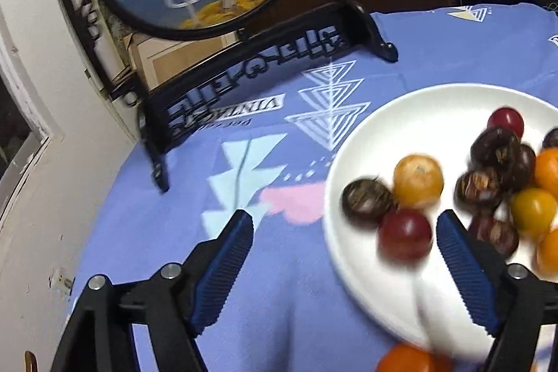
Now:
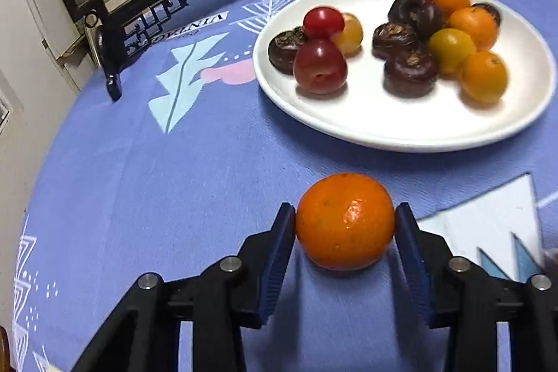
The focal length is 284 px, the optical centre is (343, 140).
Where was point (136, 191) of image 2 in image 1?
hidden
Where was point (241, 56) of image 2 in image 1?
[303, 178]
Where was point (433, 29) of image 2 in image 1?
[518, 180]
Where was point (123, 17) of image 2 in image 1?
[167, 98]
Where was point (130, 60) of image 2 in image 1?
[176, 141]
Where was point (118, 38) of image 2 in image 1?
[162, 124]
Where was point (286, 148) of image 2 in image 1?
[360, 317]
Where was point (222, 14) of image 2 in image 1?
[277, 98]
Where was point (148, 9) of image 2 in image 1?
[194, 90]
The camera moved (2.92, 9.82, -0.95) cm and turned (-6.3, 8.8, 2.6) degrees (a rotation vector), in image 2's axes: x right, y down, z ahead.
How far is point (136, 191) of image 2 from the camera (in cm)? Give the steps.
In image 1: hidden, so can't triangulate
Depth by eye ≈ 18.3 cm
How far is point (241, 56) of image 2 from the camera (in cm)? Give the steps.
In image 1: (303, 178)
Lens distortion: too large to triangulate
Depth by eye ≈ 27.9 cm
